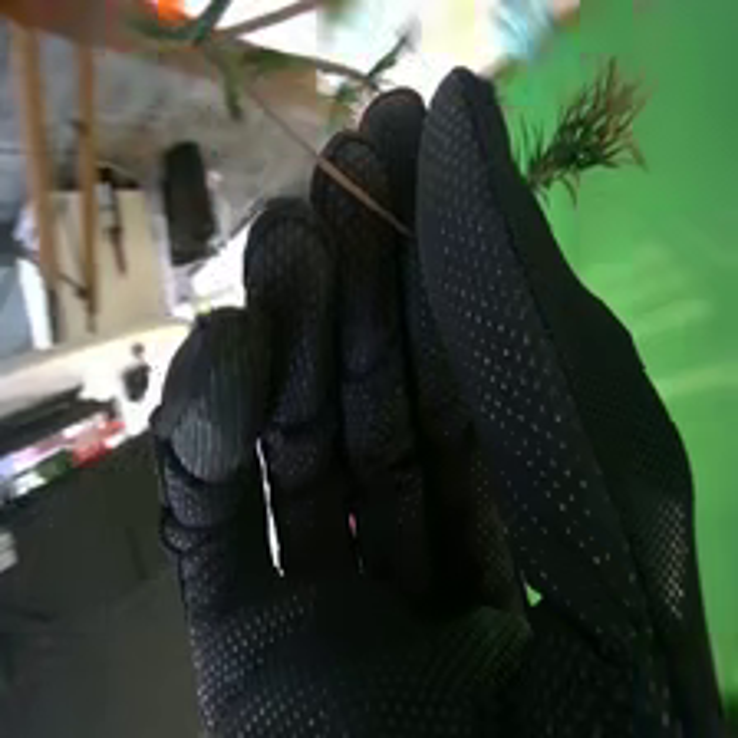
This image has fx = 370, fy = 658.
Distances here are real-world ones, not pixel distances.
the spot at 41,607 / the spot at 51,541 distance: 6.9 centimeters.
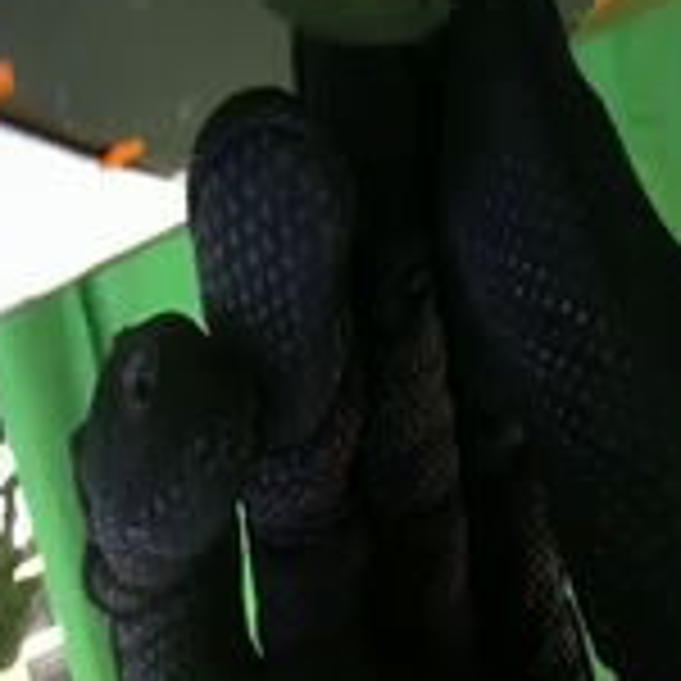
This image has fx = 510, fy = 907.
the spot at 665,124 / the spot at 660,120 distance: 1.3 centimeters.
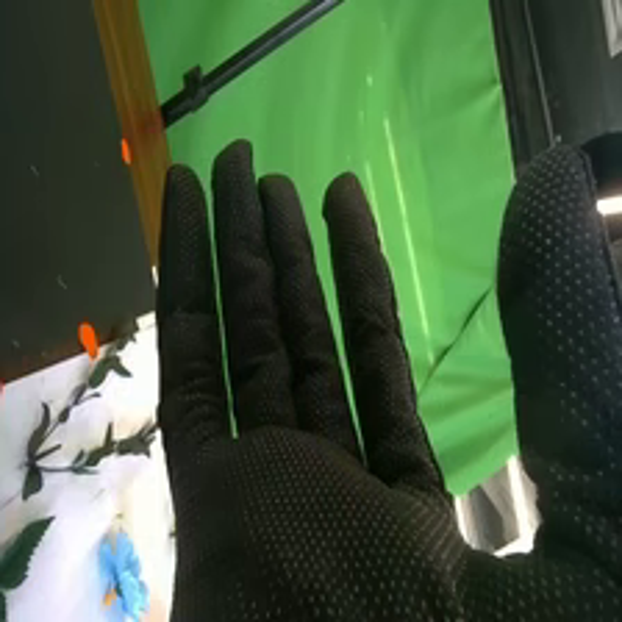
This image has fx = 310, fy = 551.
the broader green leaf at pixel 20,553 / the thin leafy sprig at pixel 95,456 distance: 7.1 centimeters.
